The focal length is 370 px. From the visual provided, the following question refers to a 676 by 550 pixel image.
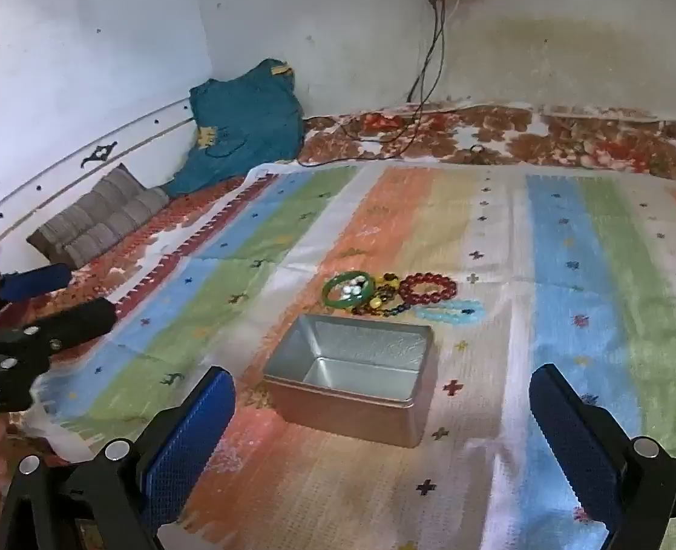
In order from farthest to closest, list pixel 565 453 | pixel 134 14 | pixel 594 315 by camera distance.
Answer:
pixel 134 14 > pixel 594 315 > pixel 565 453

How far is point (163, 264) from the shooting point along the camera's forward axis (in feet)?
2.275

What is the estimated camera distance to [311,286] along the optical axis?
53.5 cm

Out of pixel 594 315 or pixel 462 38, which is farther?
pixel 462 38

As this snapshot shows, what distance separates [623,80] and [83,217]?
1533 mm

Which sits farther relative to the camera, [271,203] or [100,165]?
[100,165]

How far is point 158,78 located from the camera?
1.096 meters

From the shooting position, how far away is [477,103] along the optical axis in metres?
0.967

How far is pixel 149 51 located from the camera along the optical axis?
1033mm

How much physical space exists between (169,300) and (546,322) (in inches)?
22.04

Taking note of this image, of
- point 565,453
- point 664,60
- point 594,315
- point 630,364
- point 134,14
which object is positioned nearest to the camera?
point 565,453

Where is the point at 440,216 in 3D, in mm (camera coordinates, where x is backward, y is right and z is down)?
(-619, 176, -101)

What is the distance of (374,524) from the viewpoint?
242 mm

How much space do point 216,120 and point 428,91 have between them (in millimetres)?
715

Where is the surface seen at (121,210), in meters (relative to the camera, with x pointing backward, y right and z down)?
(-0.879, -0.592, -0.169)

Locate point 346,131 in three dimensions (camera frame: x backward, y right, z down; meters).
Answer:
(-1.081, 0.018, -0.436)

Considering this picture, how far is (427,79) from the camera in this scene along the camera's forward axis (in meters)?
1.007

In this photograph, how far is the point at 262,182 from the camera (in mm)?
955

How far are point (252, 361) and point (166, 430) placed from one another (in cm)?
35.4

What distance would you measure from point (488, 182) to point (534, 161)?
0.180 meters

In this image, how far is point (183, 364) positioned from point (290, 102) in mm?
1029

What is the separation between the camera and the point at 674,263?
39.1cm

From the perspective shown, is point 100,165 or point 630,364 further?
point 100,165
